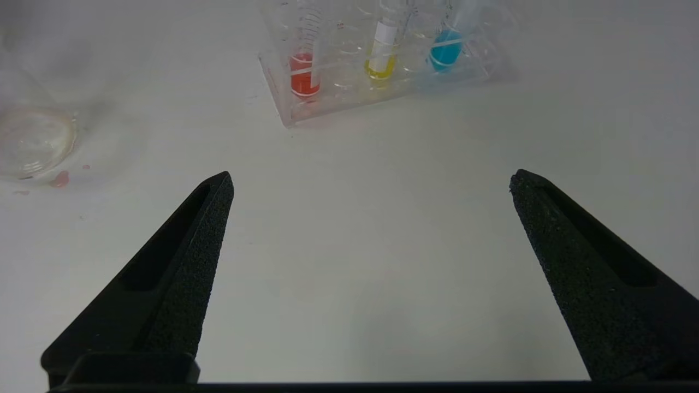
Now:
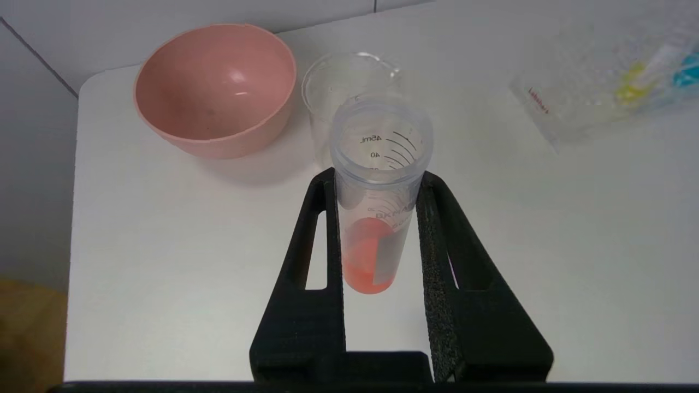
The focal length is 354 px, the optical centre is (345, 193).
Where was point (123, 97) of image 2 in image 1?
out of view
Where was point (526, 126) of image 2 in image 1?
[268, 110]
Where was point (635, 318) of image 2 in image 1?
[326, 331]
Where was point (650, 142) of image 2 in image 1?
[398, 134]
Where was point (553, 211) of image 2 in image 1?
[271, 211]
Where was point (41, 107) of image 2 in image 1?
out of view
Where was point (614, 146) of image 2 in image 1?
[360, 137]
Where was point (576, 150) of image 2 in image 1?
[317, 141]
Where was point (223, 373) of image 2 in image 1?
out of view
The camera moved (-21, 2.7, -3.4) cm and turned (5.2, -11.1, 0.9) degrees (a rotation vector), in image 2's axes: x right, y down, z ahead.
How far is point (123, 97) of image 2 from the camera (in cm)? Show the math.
In image 1: out of view, so can't triangulate
Depth ≈ 41.9 cm
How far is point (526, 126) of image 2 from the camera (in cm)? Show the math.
In image 1: (268, 110)
Lens distortion: small
Corrected for the turn = (268, 110) rotated by (-5.2, 11.1, -0.9) degrees = (337, 145)
Shift in x = 337 - 526 = -189 px
Pixels from centre = 337 - 345 = -8 px
Depth = (focal length · move right - pixels from centre · move ahead) / shift = (354 · (-21) - (-8) · (-3.4)) / (-189) = (-7434 - 27.2) / (-189) = -7461.2 / (-189) = 39.5 cm
